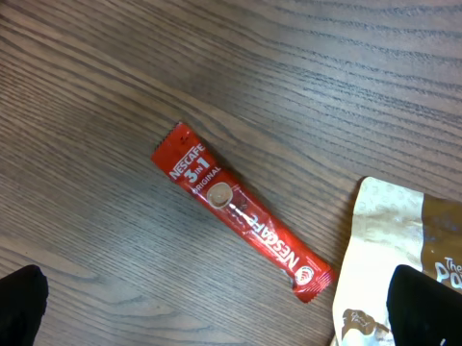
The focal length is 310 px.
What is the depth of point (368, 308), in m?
0.224
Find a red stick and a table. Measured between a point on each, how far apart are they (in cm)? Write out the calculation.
Red stick: pixel (241, 223), depth ≈ 21.4 cm
Table: pixel (384, 78), depth ≈ 19.2 cm
Difference in the image plane ≈ 12.7 cm
Depth difference = 21.4 - 19.2 = 2.2 cm
Distance = √(difference in the image plane² + depth difference²) = √(12.7² + 2.2²) = 12.9 cm
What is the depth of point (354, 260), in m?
0.218
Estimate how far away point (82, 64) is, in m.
0.206
